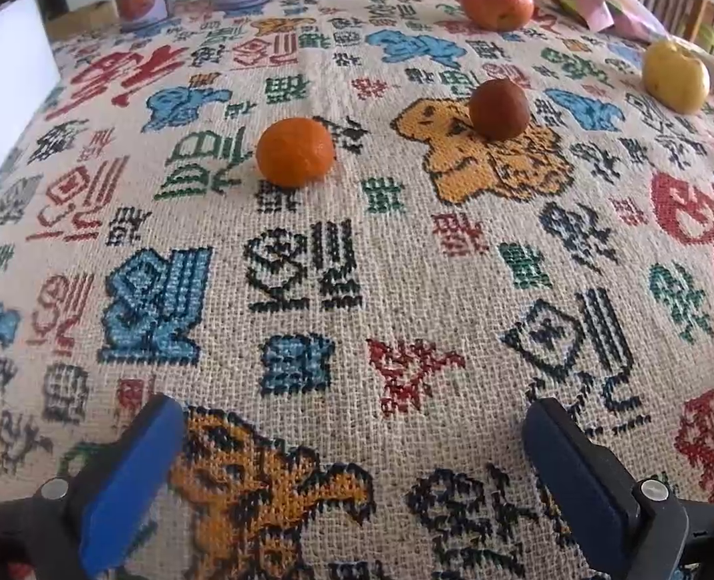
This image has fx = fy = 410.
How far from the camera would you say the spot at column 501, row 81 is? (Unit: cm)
That's 17.7 cm.

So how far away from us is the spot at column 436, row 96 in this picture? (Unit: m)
Maybe 0.219 m.

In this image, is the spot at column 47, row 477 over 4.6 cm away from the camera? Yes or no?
Yes.

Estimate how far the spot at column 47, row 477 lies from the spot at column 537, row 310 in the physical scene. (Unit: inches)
Just about 6.9 in.

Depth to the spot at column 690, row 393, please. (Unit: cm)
Its depth is about 11.2 cm.

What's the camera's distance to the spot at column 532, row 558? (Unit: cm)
Depth: 8.7 cm.

